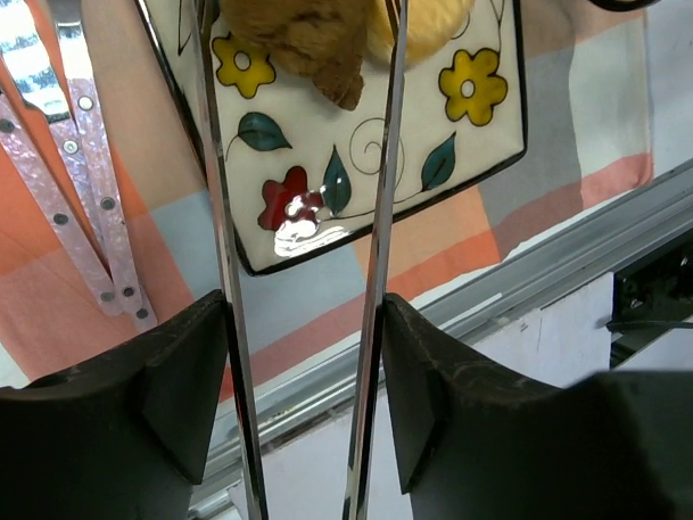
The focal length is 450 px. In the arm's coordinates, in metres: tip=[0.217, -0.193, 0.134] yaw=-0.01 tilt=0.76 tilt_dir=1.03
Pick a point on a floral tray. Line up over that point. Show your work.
Floral tray: at (302, 156)
Spot straight below the gripper: (235, 245)
Error right in the image ≈ 0.046 m
Error up in the image ≈ 0.042 m
Image right, in the arm's axes = (cos(yaw), sin(yaw)) = (cos(-0.01), sin(-0.01)) = (1.000, -0.010)
Image up, in the arm's axes = (-sin(yaw), cos(yaw)) = (0.010, 1.000)
Move = error right × image right + error up × image up = 0.046 × (1.000, -0.010) + 0.042 × (0.010, 1.000) = (0.046, 0.042) m
Target = tip + move = (0.217, -0.193) + (0.046, 0.042) = (0.263, -0.151) m
Length of the move = √(0.046² + 0.042²) = 0.062 m
Lined up to begin with (within 0.02 m)? 0.062 ≥ 0.02, so no
